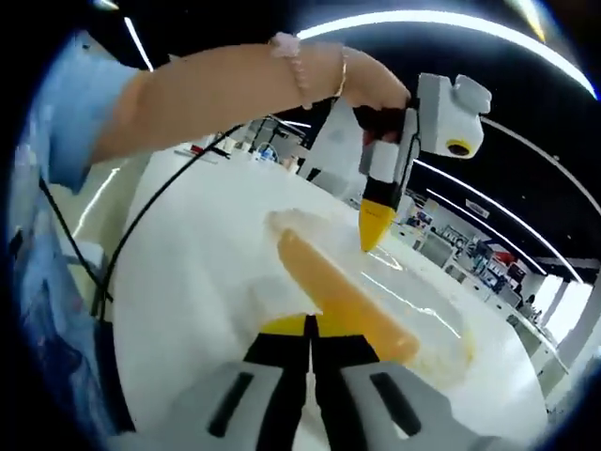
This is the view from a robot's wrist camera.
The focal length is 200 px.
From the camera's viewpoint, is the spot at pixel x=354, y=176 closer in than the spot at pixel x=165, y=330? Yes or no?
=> No
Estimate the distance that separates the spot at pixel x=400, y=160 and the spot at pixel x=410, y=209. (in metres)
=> Roughly 2.67 m
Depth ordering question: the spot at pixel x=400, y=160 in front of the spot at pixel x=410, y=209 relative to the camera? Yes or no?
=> Yes
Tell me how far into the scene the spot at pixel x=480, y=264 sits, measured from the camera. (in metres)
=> Roughly 3.56 m
